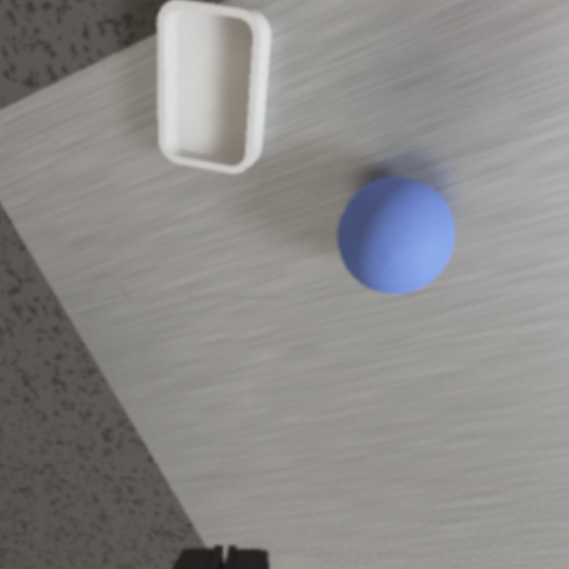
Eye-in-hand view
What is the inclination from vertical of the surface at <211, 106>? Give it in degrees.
90 degrees
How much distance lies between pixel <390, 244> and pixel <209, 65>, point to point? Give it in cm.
13.0 centimetres
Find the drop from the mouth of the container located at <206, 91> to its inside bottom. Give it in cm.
1.4 centimetres
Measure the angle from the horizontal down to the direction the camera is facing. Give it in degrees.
62 degrees
